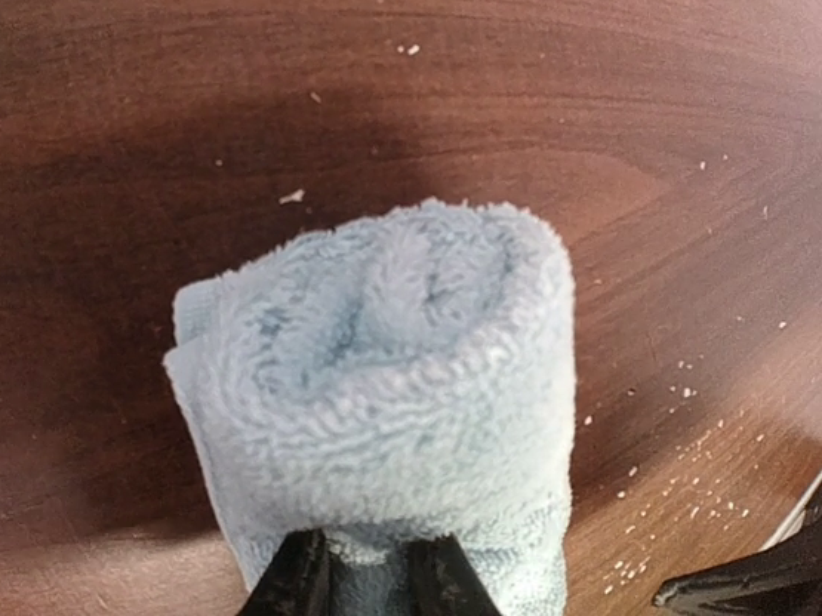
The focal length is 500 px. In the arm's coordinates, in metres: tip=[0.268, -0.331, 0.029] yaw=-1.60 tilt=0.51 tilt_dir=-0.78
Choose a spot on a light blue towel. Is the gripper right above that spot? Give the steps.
Light blue towel: pixel (372, 378)
Spot straight below the gripper: (368, 533)
Offset right in the picture ≈ -0.007 m
Offset up in the picture ≈ 0.039 m
Picture right, in the arm's axes = (cos(yaw), sin(yaw)) = (cos(-1.60), sin(-1.60)) = (-0.029, -1.000)
Picture up, in the arm's axes = (-sin(yaw), cos(yaw)) = (1.000, -0.029)
Move = offset right · picture right + offset up · picture up = -0.007 · (-0.029, -1.000) + 0.039 · (1.000, -0.029) = (0.039, 0.006) m
Target = tip + move = (0.268, -0.331) + (0.039, 0.006) = (0.307, -0.325) m
Distance to move = √(0.039² + 0.006²) = 0.039 m
Lined up (within 0.02 m)? 0.039 ≥ 0.02, so no
